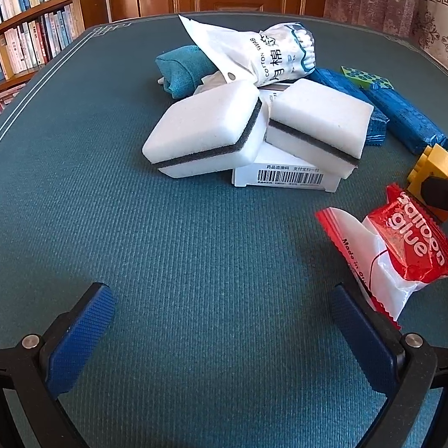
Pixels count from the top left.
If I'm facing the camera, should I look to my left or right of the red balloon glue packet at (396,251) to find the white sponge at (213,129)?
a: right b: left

a: right

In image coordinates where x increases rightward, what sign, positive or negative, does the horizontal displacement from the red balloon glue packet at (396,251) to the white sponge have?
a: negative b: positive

a: negative

